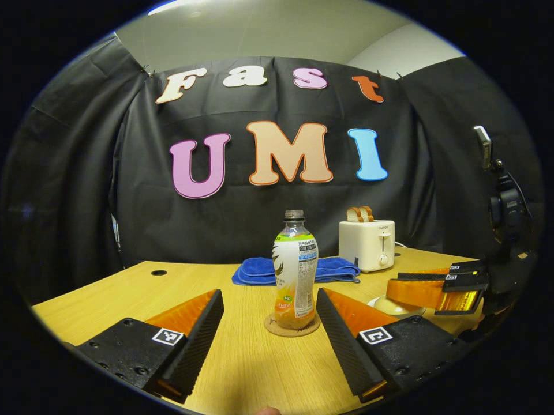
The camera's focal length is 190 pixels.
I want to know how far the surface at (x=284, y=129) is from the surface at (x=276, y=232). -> About 51 centimeters.
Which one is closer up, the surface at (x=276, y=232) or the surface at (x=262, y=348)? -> The surface at (x=262, y=348).
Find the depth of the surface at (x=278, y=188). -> About 72 centimeters.
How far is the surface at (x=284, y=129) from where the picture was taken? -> About 75 centimeters.
